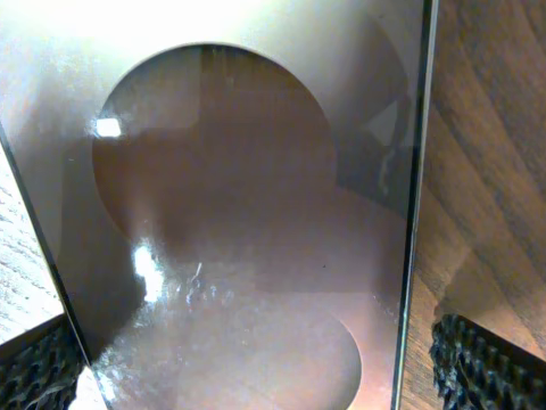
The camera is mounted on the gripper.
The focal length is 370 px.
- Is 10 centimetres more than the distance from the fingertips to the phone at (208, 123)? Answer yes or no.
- yes
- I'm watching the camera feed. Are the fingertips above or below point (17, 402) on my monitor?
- above
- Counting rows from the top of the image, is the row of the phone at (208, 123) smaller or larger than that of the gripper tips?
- smaller
